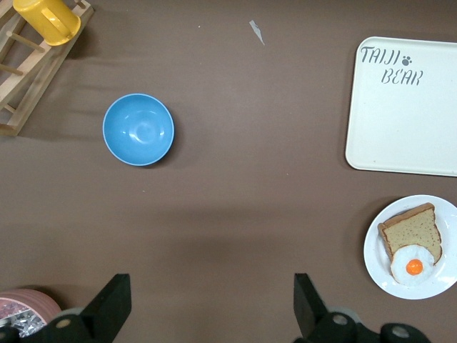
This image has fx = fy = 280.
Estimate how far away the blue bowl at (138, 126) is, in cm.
53.3
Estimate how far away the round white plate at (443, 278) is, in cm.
58.4
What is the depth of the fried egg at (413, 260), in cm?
59.3
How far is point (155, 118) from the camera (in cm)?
56.0
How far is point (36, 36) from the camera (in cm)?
55.8
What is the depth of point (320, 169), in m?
0.578
